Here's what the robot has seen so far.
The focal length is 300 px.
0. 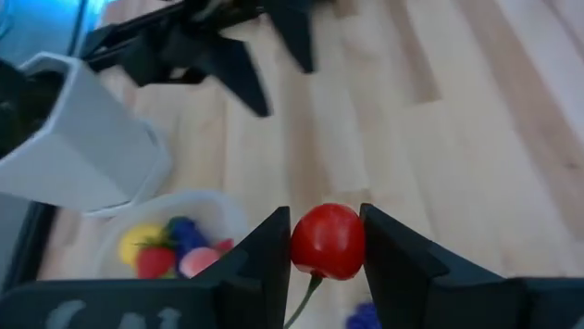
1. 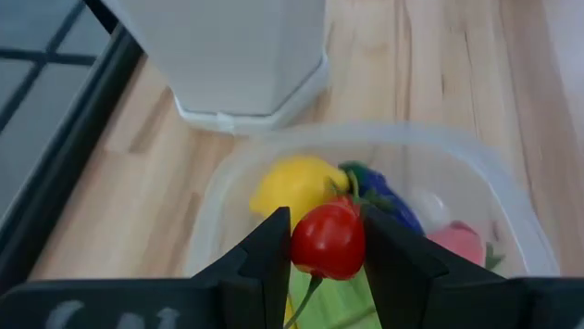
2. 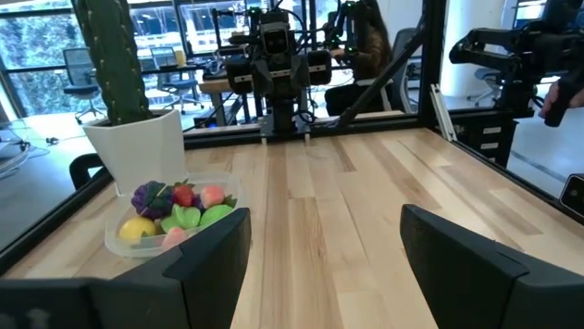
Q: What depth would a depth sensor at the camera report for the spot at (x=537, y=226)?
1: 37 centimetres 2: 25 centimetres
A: 1
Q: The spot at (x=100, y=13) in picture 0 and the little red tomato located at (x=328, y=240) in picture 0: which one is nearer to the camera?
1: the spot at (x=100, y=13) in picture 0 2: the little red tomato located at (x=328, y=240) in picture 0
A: 2
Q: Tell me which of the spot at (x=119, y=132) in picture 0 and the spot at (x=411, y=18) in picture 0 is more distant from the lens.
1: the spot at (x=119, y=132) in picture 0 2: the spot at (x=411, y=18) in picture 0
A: 2
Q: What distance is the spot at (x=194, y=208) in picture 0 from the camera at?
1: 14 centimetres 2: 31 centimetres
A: 2
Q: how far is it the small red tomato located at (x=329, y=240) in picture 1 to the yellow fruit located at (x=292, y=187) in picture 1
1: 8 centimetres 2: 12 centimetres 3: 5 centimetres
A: 1
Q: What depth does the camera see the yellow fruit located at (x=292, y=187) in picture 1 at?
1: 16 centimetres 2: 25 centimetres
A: 1
